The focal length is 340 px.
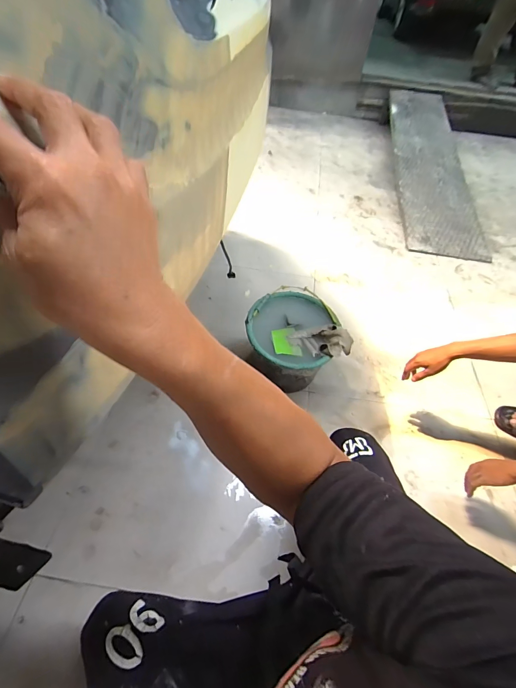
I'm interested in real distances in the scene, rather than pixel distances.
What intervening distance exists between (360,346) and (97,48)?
1.26m

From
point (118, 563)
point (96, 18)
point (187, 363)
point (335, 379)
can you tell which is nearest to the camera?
point (187, 363)

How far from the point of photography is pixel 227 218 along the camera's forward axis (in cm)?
55.3

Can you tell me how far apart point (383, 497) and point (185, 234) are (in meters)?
0.34

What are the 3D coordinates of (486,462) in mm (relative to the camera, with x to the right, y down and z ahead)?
(540, 279, 805)

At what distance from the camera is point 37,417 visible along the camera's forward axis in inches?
10.32

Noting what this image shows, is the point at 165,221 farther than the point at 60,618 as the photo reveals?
No

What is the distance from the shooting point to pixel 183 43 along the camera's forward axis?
322 mm

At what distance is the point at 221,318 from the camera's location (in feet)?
4.66

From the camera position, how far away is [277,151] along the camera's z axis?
2.54m

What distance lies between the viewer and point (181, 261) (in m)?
0.41

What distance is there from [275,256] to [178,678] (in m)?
1.50

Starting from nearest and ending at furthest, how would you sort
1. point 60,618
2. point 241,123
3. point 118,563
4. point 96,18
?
point 96,18, point 241,123, point 60,618, point 118,563

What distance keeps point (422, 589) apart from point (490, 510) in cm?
92.0

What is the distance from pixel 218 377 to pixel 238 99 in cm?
49.1

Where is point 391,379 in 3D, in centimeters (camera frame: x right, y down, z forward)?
(47.6, 12.6, 121.8)

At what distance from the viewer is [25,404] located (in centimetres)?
24.8

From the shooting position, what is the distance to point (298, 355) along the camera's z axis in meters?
1.00

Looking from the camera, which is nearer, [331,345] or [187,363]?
[187,363]

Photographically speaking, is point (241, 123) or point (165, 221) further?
point (241, 123)

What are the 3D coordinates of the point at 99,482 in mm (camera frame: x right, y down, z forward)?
(-423, 371, 912)

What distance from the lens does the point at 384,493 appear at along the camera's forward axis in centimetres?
26.9

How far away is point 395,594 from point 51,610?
84.8 cm
